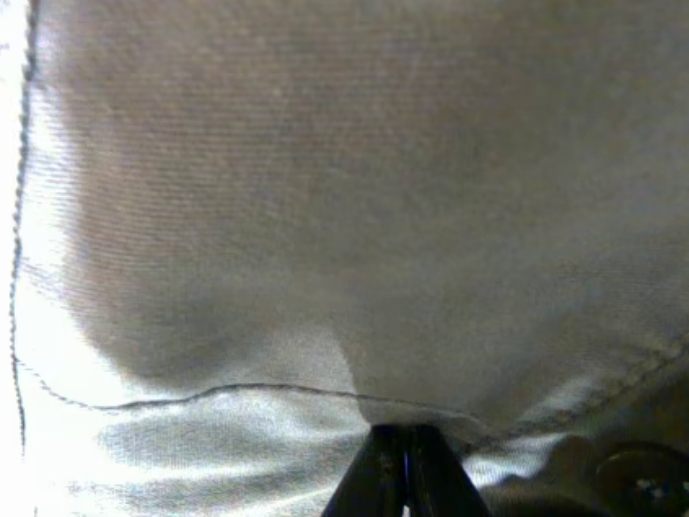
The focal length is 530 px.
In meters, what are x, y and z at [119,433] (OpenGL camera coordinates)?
(-0.040, -0.031, -0.099)

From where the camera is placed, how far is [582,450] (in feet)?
0.290

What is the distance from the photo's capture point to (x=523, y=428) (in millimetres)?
89

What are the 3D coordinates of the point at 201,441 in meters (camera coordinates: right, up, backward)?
(-0.025, -0.033, -0.098)

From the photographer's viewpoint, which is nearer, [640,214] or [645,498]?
[640,214]

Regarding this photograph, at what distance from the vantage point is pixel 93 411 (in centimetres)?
9.5

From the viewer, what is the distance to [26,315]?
0.270ft

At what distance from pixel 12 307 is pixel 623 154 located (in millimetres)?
85

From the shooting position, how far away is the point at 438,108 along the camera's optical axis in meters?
0.056

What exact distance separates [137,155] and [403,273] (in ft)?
0.116

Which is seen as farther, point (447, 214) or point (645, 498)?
point (645, 498)

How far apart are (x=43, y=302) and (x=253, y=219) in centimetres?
3.6

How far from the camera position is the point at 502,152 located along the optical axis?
0.059 m

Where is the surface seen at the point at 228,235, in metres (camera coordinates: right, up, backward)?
(-0.014, 0.003, -0.069)

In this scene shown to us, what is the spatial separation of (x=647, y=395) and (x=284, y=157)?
0.069 meters

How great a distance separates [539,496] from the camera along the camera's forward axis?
0.311 ft

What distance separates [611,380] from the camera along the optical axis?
0.267ft

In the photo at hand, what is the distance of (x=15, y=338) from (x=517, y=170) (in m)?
0.078

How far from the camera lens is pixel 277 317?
0.259ft

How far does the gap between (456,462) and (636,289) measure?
0.036 m

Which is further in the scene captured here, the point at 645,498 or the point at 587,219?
the point at 645,498
